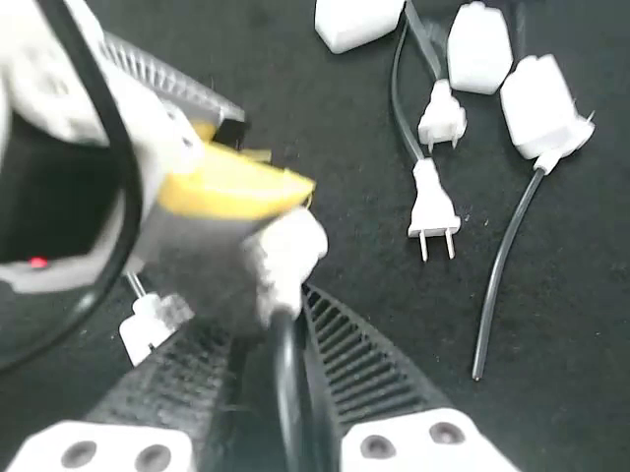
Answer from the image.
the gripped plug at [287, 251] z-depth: 4.8 in
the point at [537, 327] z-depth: 8.4 in
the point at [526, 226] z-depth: 9.4 in
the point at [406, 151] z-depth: 9.9 in
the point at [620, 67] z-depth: 11.8 in
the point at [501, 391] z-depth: 7.9 in
